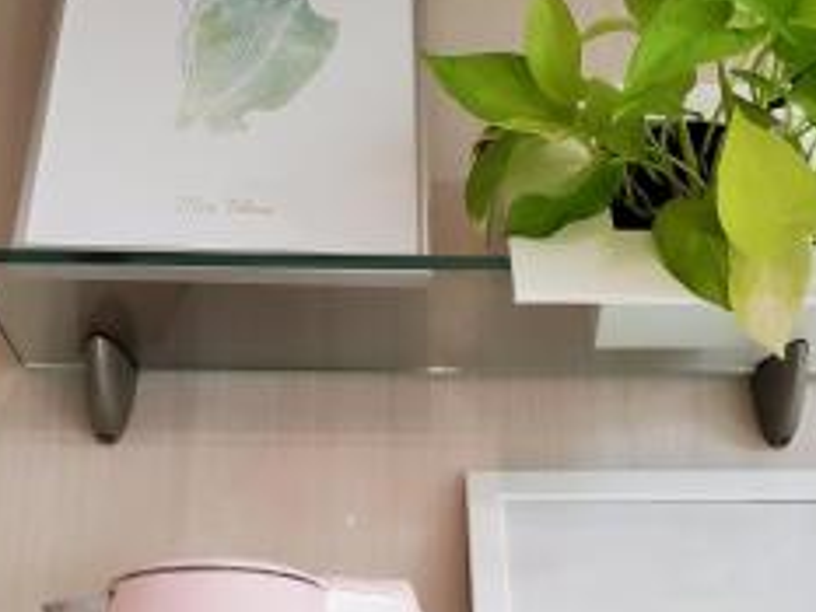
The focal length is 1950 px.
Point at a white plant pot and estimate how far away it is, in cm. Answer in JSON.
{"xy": [695, 323], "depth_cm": 113.7}
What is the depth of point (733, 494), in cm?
119.3
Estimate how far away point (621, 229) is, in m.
1.095
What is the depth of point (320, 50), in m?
1.248
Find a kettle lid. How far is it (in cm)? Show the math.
Pixel: (218, 568)
Edge pixels: (120, 575), (323, 585)
Size in the image = √((323 - 120)² + (585 - 575)²) = 203 px
Real size ≈ 10.4 cm
Distance from the camera = focal length · real size / size in the image = 1950 · 10.4 / 203 = 99.9 cm
